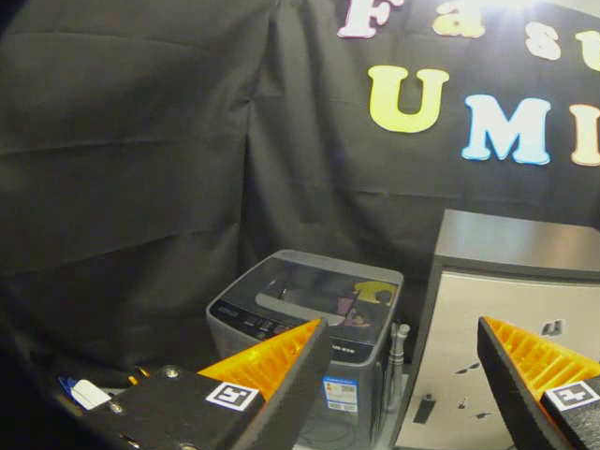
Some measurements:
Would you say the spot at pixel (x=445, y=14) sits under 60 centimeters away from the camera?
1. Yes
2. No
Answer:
2
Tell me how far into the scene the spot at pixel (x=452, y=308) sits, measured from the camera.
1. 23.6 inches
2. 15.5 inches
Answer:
2
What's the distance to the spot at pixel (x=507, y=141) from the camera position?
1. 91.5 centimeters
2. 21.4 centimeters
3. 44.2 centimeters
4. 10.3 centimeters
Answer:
1
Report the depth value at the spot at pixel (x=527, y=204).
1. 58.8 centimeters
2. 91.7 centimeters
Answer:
2
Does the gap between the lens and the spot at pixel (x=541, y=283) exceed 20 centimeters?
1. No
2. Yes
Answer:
2
